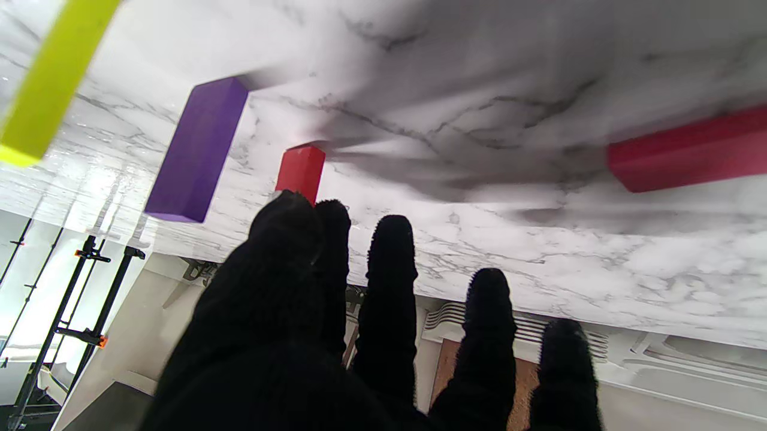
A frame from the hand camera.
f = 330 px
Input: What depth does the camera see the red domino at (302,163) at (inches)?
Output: 4.7 inches
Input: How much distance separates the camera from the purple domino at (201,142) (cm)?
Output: 9.0 centimeters
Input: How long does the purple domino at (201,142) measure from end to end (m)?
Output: 0.044 meters
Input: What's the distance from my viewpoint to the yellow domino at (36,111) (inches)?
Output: 2.4 inches
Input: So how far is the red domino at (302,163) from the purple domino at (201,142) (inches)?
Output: 1.4 inches
